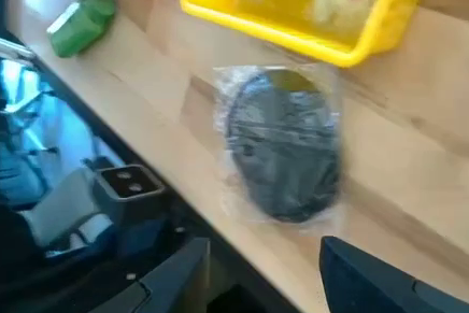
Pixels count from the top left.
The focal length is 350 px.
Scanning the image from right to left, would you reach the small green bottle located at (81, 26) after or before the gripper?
after
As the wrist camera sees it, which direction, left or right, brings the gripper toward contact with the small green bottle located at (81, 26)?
left
